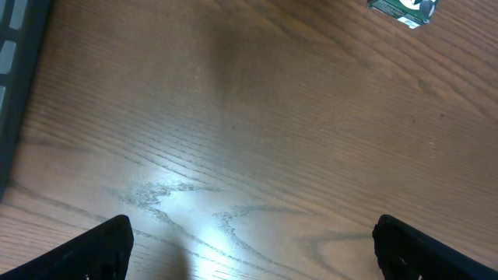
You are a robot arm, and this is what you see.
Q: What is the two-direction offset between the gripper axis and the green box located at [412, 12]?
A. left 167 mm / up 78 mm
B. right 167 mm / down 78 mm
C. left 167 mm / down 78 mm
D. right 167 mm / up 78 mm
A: D
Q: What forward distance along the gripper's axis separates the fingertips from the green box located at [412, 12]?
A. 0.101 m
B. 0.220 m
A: B
